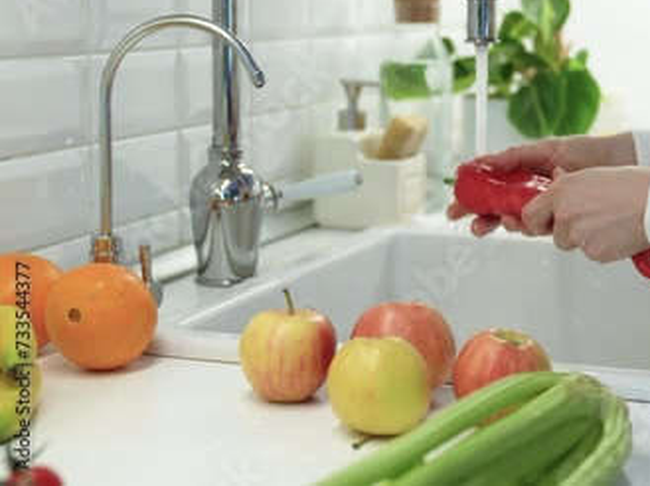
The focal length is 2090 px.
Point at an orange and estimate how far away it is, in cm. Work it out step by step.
Position in the image: (101, 315)
Endpoints: (46, 309), (157, 323)
Size in the image = sqrt((157 - 46)**2 + (323 - 309)**2) = 112 px
Real size ~ 8.1 cm
Distance = focal length * real size / size in the image = 2090 * 8.1 / 112 = 151.2 cm
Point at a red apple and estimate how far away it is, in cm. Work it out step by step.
Position in the image: (287, 352)
Endpoints: (261, 396), (313, 311)
Size in the image = sqrt((313 - 261)**2 + (396 - 311)**2) = 100 px
Real size ~ 7.0 cm
Distance = focal length * real size / size in the image = 2090 * 7.0 / 100 = 146.3 cm
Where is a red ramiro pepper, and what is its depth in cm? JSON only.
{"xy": [514, 200], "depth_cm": 164.7}
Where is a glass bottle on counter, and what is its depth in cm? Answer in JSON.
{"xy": [419, 74], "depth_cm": 225.1}
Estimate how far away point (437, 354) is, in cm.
151.0
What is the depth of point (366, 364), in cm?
141.4
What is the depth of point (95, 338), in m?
1.51
